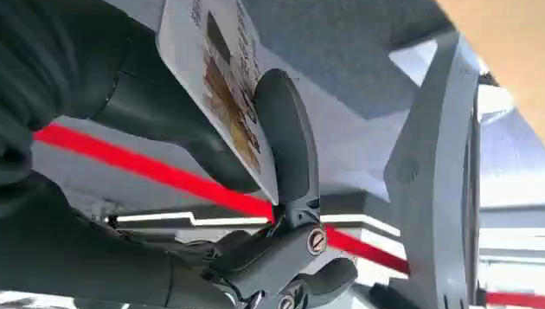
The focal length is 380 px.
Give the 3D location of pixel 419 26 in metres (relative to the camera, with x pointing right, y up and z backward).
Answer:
(0.515, 0.449, -1.299)

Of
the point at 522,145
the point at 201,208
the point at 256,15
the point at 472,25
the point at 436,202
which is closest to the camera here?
the point at 472,25

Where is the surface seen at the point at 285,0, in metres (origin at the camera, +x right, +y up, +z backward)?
(0.049, 0.542, -1.340)

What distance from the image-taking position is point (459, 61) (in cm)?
127.1

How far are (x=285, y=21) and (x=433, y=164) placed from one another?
0.762 metres

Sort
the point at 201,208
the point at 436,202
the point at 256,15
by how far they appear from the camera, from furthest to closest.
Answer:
the point at 201,208 > the point at 256,15 > the point at 436,202

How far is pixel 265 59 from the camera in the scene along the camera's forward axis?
1682 millimetres

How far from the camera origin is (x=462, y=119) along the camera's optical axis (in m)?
1.270

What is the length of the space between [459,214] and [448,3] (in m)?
1.066

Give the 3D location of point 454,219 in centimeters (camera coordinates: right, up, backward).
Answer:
(58.0, -20.7, -115.0)

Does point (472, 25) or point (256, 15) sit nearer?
point (472, 25)

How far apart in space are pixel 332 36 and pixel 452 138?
1.945 ft

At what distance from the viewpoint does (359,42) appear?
1.450 m

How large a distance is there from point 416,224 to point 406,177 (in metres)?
0.168

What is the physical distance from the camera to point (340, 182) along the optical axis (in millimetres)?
2911

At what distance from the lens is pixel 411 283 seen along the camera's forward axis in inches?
40.96

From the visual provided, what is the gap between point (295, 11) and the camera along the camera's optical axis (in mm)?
1381

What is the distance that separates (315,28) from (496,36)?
120.1cm

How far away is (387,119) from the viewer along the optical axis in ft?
6.300

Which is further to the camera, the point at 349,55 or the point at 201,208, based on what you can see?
the point at 201,208

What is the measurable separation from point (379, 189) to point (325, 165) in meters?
0.543

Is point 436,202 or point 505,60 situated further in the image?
point 436,202

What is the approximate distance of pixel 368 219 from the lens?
2.941 metres
